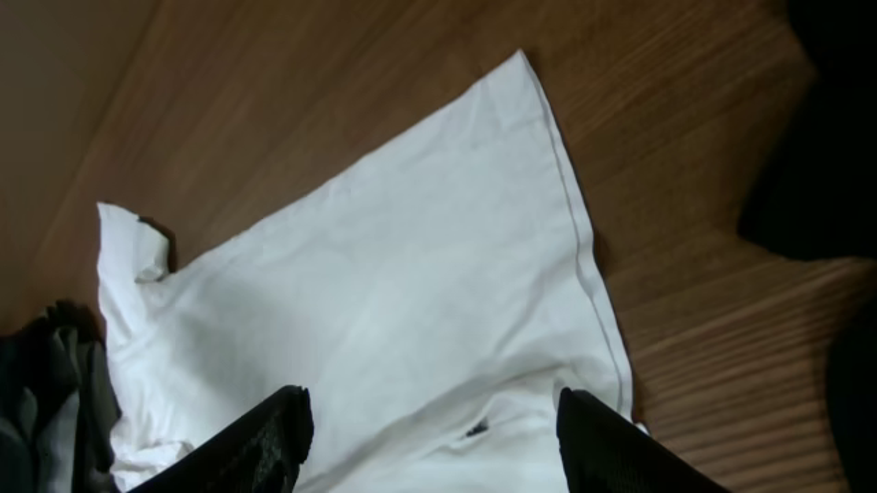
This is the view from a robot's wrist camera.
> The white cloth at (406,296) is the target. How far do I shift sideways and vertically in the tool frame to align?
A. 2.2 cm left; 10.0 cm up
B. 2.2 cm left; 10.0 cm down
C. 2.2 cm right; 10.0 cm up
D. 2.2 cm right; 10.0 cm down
B
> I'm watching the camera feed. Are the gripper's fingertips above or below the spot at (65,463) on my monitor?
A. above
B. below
A
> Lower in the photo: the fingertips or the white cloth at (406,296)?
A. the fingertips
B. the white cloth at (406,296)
A
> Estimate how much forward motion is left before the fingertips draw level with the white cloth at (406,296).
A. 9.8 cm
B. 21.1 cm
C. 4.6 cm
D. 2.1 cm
B
